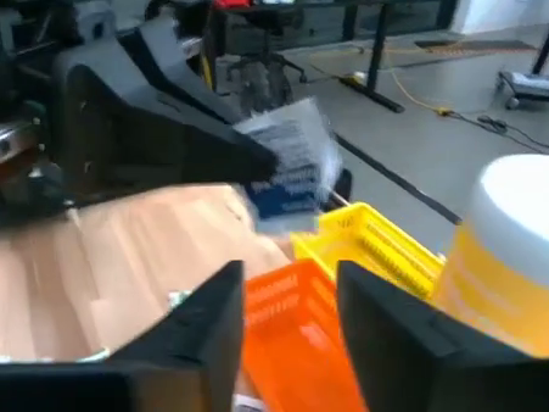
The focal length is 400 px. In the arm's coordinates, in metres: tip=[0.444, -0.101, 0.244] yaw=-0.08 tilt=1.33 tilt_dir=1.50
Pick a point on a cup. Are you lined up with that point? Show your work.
Cup: at (538, 284)
Spot straight below the gripper: below the image
Error right in the image ≈ 0.134 m
Error up in the image ≈ 0.066 m
Image right, in the arm's axes = (cos(yaw), sin(yaw)) = (cos(-0.08), sin(-0.08)) = (0.997, -0.080)
Image up, in the arm's axes = (-sin(yaw), cos(yaw)) = (0.080, 0.997)
Move = error right × image right + error up × image up = 0.134 × (0.997, -0.080) + 0.066 × (0.080, 0.997) = (0.139, 0.055) m
Target = tip + move = (0.444, -0.101) + (0.139, 0.055) = (0.583, -0.046) m
Distance to move = √(0.139² + 0.055²) = 0.149 m
Lined up (within 0.02 m)? 0.149 ≥ 0.02, so no
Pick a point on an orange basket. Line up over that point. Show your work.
Orange basket: at (297, 367)
Spot straight below the gripper: below the image
Error right in the image ≈ 0.023 m
Error up in the image ≈ 0.134 m
Image right, in the arm's axes = (cos(yaw), sin(yaw)) = (cos(-0.08), sin(-0.08)) = (0.997, -0.080)
Image up, in the arm's axes = (-sin(yaw), cos(yaw)) = (0.080, 0.997)
Move = error right × image right + error up × image up = 0.023 × (0.997, -0.080) + 0.134 × (0.080, 0.997) = (0.034, 0.132) m
Target = tip + move = (0.444, -0.101) + (0.034, 0.132) = (0.478, 0.031) m
Distance to move = √(0.034² + 0.132²) = 0.136 m
Lined up before the move (within 0.02 m)? 0.136 ≥ 0.02, so no
